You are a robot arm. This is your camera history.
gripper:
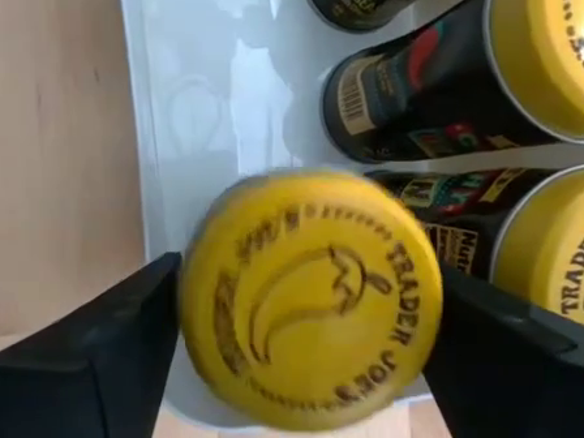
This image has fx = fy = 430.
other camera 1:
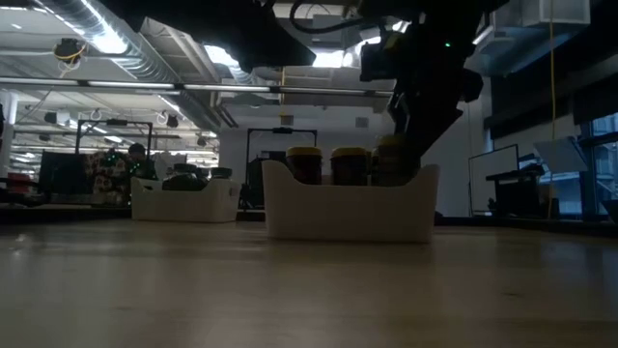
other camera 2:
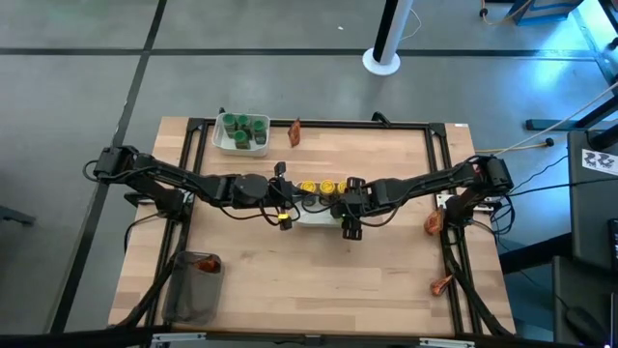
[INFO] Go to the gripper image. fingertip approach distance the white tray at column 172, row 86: 8.7 cm
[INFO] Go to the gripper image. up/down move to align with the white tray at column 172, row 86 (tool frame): Up by 3.9 cm
